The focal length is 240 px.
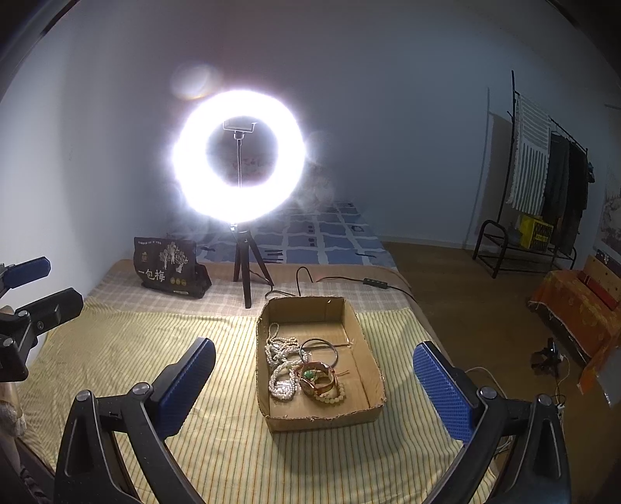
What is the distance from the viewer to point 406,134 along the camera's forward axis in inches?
58.63

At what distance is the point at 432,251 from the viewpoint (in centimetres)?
183.1

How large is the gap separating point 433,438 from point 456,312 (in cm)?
103.4

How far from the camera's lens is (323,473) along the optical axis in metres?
0.227

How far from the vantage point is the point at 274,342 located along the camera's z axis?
44.1 cm

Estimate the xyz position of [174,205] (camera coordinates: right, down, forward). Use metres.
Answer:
(-0.700, -0.324, 1.026)

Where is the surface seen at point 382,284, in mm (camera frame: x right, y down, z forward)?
(194, 43, 646)

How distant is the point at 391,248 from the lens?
181.7 centimetres

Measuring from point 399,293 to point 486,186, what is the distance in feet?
6.113

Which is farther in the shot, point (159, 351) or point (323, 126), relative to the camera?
point (323, 126)

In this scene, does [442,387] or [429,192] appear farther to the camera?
[429,192]

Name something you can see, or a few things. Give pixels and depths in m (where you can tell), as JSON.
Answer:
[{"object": "black printed bag", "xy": [169, 268], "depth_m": 0.534}, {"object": "yellow striped cloth", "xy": [217, 446], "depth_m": 0.247}, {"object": "clothes rack", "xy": [543, 182]}, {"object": "white bead strand", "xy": [280, 368]}, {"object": "small tripod", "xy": [245, 271], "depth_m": 0.547}, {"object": "shallow cardboard box", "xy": [322, 361]}]

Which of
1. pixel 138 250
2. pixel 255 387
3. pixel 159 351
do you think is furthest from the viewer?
pixel 138 250

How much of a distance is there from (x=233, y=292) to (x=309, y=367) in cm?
31.4

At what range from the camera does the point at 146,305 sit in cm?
50.1

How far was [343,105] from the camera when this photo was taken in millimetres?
1396

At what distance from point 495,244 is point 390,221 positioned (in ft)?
3.936

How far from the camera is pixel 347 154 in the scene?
1580mm
